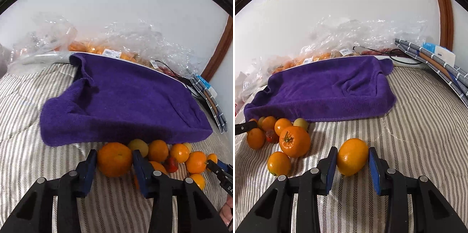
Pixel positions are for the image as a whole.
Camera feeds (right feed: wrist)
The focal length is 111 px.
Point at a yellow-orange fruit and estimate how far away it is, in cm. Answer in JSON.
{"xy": [352, 157], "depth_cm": 9.9}
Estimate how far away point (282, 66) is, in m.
0.379
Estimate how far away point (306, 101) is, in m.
0.154
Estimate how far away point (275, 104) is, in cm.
16.5
